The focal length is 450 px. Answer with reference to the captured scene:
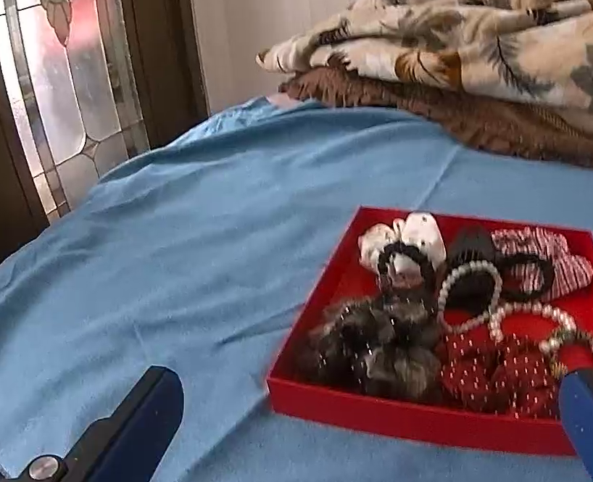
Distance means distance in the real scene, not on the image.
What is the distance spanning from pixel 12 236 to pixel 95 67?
0.439 m

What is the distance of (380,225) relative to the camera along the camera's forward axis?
0.424m

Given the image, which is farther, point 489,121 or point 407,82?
point 407,82

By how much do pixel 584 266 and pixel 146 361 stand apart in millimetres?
377

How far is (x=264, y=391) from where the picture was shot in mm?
294

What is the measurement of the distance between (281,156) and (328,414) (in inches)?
18.82

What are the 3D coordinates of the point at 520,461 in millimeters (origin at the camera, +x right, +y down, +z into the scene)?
(131, 136, 221)

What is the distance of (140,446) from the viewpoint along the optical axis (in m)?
0.088

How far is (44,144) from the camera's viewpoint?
88.5cm

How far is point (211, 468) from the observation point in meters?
0.249

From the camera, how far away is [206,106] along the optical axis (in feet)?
4.150

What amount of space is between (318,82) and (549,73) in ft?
1.472

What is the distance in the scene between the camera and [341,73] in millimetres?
798

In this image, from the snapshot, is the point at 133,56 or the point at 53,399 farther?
the point at 133,56

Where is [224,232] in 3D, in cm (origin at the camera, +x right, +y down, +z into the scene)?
(-8.2, -1.0, 50.3)

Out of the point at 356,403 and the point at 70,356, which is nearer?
the point at 356,403

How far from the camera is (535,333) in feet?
1.015

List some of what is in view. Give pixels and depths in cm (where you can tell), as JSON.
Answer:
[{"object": "pearl bracelet", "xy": [466, 277]}, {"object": "blue bedspread", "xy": [158, 262], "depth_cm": 46.4}, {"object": "beaded bangle", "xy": [582, 346]}]
